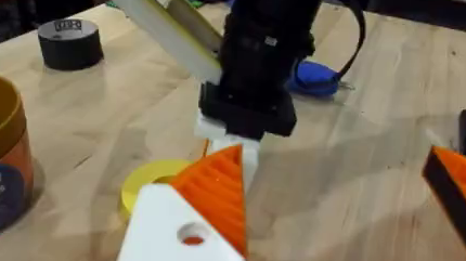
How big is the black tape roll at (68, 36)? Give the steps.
Actual size ≈ 8.1 cm
Edges: (42, 49), (99, 38)
Size in the image = sqrt((99 - 42)^2 + (49 - 38)^2) = 58 px
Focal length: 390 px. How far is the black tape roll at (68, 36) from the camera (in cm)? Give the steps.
Depth = focal length * actual size / size in the image = 390 * 8.1 / 58 = 54.5 cm
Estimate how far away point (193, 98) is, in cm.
54.5
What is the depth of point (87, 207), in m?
0.368
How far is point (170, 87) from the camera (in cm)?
56.5
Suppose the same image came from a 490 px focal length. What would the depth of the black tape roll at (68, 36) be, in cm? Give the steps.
Depth = focal length * actual size / size in the image = 490 * 8.1 / 58 = 68.4 cm
